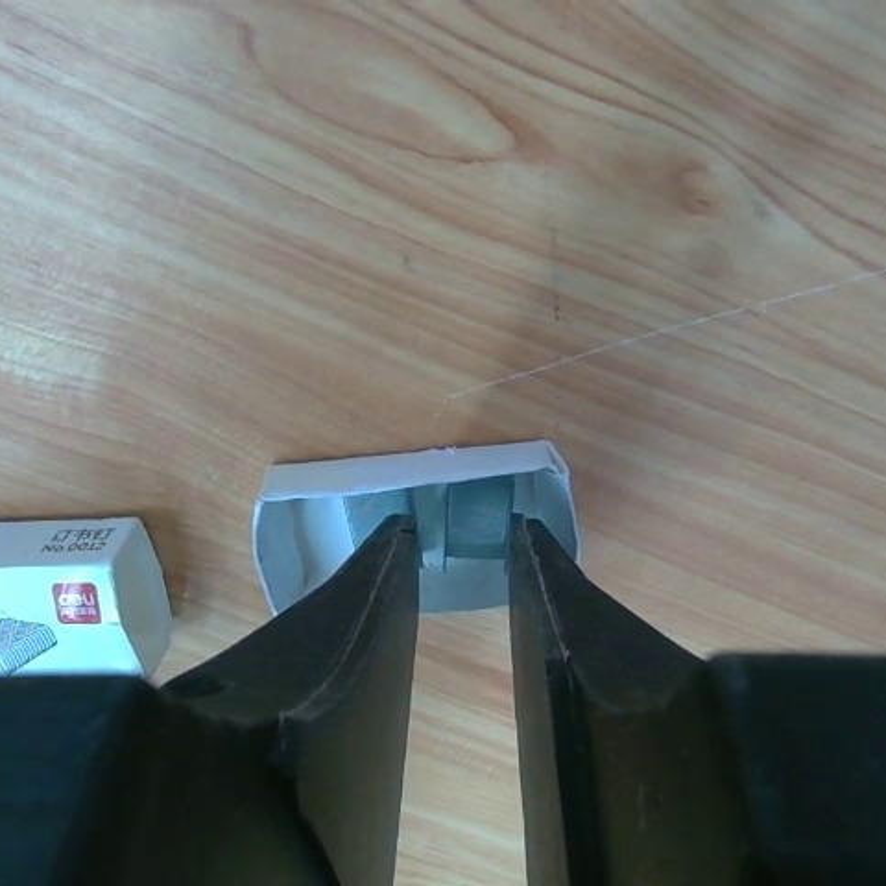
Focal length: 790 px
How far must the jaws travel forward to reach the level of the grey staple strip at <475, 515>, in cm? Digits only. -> 0.6
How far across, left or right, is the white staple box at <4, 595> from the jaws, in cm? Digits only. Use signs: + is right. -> -7.9
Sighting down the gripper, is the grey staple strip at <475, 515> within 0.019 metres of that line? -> Yes
